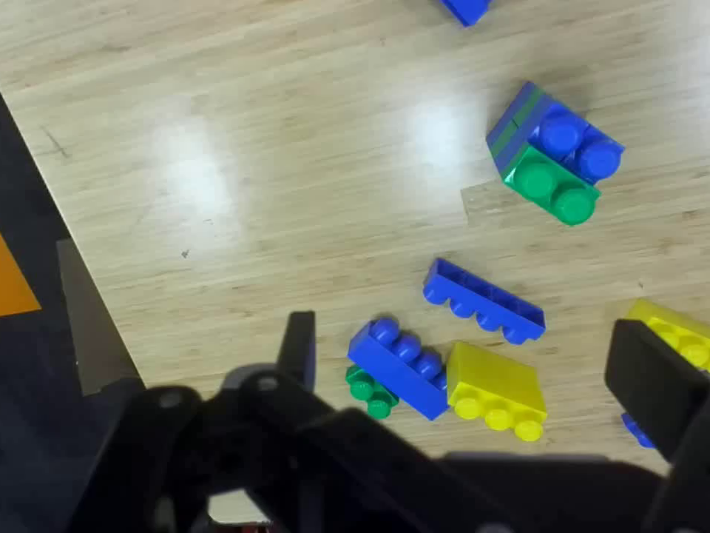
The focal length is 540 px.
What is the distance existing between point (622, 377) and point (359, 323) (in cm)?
46.3

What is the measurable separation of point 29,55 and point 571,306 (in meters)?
0.598

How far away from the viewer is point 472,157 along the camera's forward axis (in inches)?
20.36

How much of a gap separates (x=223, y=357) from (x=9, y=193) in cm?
122.8

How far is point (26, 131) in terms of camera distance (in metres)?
0.571

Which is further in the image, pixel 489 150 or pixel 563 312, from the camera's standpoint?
pixel 563 312

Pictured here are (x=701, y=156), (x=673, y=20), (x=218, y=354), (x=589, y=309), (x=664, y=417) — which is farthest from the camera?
(x=218, y=354)

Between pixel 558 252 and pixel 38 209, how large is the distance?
1486 mm

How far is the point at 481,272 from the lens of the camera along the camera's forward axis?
22.21 inches

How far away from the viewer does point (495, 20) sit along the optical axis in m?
0.465

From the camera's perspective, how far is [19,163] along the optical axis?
1.486 m

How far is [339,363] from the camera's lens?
25.06 inches

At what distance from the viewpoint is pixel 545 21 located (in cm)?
46.0

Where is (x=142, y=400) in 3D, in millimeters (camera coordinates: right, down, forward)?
(-41, 26, 107)

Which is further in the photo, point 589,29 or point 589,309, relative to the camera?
point 589,309

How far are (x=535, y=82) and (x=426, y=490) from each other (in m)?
0.475

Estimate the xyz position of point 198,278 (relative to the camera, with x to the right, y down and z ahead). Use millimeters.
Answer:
(-176, 14, 615)

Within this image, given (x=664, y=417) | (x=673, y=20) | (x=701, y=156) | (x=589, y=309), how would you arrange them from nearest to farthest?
(x=664, y=417) → (x=673, y=20) → (x=701, y=156) → (x=589, y=309)

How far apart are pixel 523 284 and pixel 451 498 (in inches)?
20.34

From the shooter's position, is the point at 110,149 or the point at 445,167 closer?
the point at 445,167

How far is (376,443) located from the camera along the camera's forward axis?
0.089 metres

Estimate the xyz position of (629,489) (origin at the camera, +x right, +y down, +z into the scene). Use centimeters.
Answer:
(4.5, 3.7, 8.8)

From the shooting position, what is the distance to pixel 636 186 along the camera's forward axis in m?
0.508
